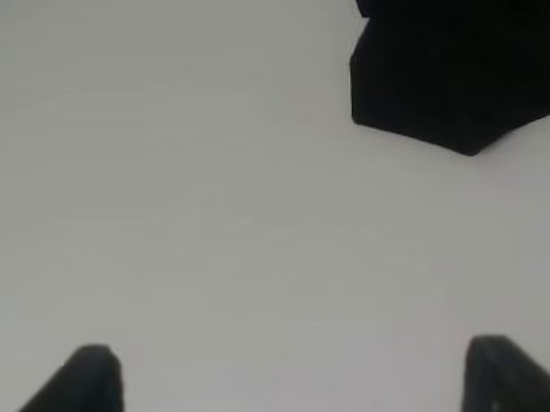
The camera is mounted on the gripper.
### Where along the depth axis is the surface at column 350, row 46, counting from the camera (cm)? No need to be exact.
Looks like 54cm.

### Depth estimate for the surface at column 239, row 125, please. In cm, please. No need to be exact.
Somewhere near 55cm.

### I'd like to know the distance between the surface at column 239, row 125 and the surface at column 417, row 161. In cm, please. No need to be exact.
Close to 12cm.

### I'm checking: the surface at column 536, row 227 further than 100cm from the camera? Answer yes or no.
No.

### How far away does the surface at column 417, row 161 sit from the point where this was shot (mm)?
It's roughly 501mm from the lens.

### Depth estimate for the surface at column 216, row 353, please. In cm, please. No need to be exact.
Around 51cm.

